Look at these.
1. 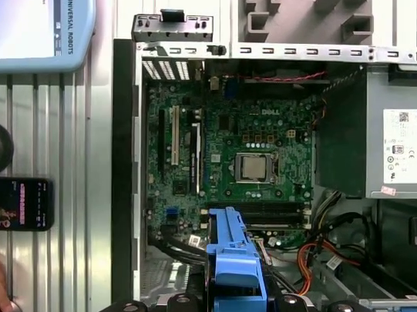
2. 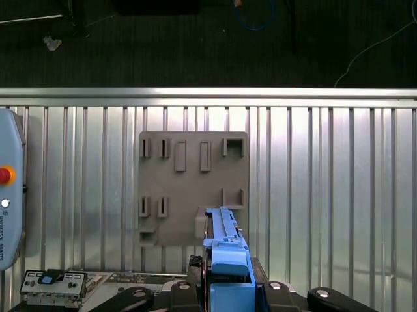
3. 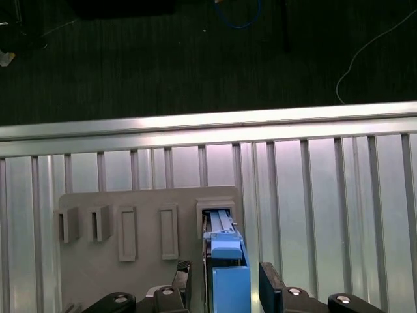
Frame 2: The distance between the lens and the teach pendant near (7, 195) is 0.459 m.
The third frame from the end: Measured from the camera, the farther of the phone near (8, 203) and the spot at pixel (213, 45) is the phone near (8, 203).
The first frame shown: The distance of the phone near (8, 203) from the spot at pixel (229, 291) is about 0.450 m.
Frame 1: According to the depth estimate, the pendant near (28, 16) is 0.431 m from the camera.
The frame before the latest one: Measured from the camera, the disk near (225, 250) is 0.128 m away.
